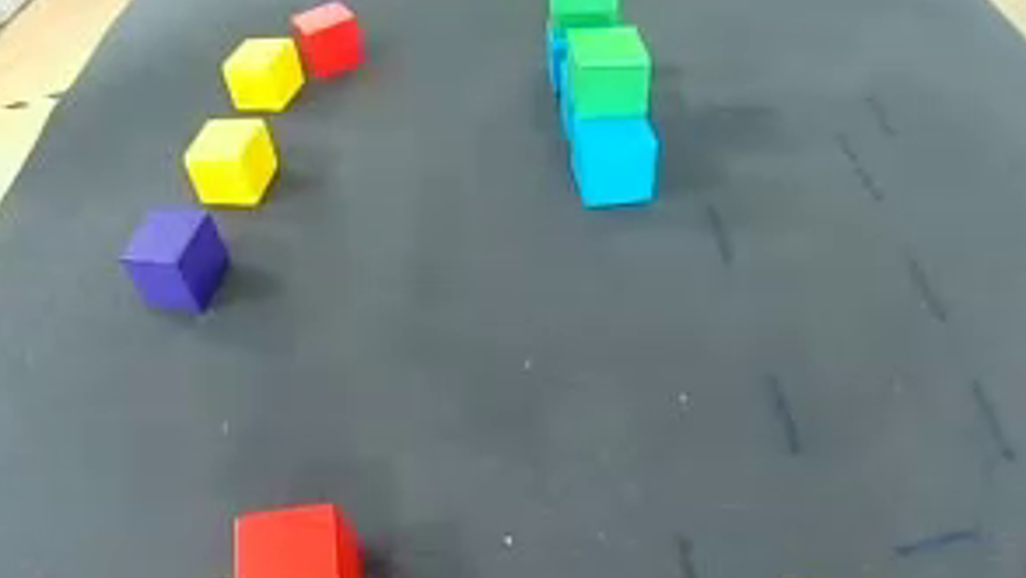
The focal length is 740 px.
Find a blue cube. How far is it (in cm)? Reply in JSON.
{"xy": [618, 152], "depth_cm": 29.2}
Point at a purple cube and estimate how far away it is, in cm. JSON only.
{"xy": [173, 257], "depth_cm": 26.3}
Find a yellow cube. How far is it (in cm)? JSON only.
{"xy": [236, 155], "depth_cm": 30.3}
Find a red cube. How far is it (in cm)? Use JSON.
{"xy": [295, 565], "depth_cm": 18.8}
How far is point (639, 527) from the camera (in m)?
0.222
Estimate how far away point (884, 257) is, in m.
0.288
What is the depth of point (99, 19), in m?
2.184
